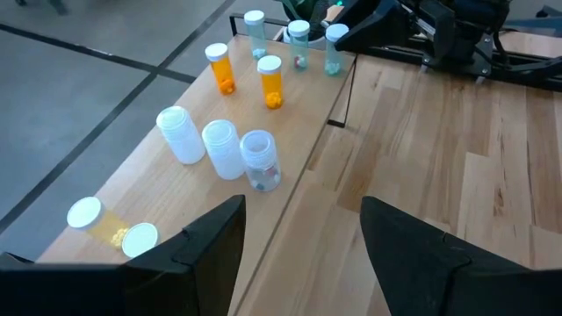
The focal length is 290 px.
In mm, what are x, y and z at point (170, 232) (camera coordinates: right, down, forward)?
(-108, 69, 273)

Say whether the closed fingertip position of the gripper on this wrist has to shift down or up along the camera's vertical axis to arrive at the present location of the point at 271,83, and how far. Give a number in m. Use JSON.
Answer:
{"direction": "up", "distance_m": 0.108}

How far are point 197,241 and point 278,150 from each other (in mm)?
254

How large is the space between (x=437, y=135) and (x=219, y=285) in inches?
20.35

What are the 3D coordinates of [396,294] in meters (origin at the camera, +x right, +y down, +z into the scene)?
(0.032, 0.038, 0.081)

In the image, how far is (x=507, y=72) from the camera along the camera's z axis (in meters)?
0.541

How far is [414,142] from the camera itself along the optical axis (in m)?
0.492

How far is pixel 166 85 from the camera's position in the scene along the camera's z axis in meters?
1.954

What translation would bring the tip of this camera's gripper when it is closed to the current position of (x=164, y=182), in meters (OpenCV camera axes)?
(-0.138, 0.004, 0.196)

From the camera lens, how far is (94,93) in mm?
1974

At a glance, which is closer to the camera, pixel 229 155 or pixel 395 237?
pixel 395 237

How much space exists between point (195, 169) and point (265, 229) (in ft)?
0.349

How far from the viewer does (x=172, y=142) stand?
0.950 ft

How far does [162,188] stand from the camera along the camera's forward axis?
302 mm

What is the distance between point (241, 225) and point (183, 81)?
206.8cm

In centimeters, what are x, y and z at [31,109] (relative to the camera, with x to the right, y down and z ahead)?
(-172.0, -34.9, 192.3)

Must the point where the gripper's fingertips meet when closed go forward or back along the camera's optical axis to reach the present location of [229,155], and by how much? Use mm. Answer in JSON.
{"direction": "forward", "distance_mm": 156}

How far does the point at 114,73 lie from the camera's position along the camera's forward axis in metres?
2.092

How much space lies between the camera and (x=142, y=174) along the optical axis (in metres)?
0.314

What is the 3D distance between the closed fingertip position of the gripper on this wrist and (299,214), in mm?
328

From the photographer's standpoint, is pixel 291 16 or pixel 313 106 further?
pixel 291 16

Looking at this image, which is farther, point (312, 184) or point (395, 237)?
point (312, 184)

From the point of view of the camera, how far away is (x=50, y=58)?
7.438 ft

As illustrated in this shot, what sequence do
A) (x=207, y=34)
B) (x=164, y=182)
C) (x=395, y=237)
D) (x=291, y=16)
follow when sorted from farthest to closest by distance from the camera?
(x=207, y=34) > (x=291, y=16) > (x=164, y=182) > (x=395, y=237)

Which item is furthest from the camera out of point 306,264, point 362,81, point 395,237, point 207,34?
point 207,34

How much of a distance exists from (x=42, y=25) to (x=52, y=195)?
6.673ft

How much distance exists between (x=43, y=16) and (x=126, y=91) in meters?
1.665
